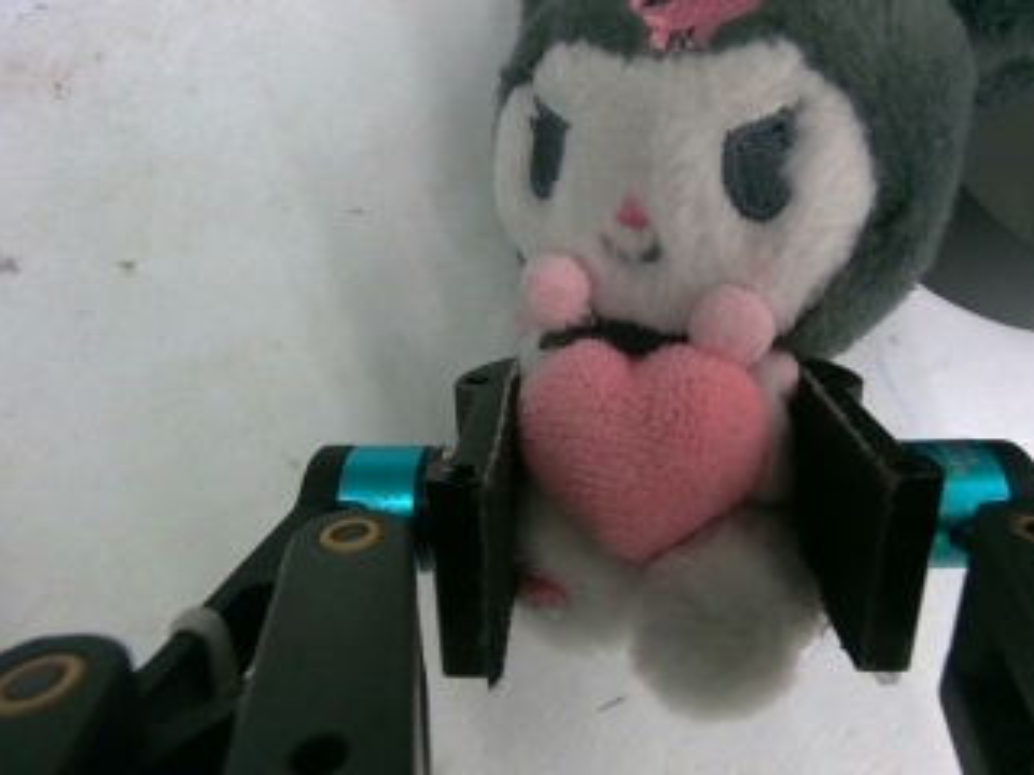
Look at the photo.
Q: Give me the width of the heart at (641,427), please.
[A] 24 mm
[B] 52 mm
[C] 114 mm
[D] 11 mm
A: A
